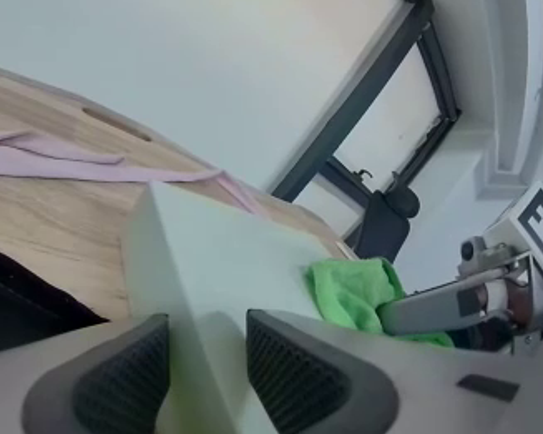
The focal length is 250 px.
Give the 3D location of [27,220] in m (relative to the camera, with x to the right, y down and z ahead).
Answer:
(-0.155, 0.006, 0.114)

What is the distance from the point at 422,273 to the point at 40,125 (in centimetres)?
186.8

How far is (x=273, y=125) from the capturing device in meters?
0.954

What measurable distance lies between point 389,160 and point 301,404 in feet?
5.156

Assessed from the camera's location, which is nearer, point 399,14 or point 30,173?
point 30,173

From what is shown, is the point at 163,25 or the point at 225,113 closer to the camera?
the point at 163,25

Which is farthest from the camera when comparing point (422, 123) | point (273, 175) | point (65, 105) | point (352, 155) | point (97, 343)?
point (422, 123)

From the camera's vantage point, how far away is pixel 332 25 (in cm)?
79.6

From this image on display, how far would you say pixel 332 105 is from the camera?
3.383ft

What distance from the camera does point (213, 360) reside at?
9.2 centimetres

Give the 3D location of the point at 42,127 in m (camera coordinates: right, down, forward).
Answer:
(-0.237, -0.094, 0.182)

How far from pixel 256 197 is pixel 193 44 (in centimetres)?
51.5

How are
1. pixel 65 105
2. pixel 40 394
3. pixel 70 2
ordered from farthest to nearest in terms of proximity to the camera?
pixel 70 2, pixel 65 105, pixel 40 394

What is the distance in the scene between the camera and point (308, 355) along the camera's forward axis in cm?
8.1

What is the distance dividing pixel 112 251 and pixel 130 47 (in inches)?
26.83

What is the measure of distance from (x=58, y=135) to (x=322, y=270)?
0.955ft

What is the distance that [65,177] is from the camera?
0.537 ft

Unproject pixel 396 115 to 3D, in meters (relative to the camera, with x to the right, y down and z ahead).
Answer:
(0.655, -0.497, 1.222)

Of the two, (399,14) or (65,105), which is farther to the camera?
(399,14)

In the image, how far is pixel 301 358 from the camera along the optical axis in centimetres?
8.4

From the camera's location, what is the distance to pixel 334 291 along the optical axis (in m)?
0.193

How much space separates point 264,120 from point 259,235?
31.51 inches

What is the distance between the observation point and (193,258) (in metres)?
0.128
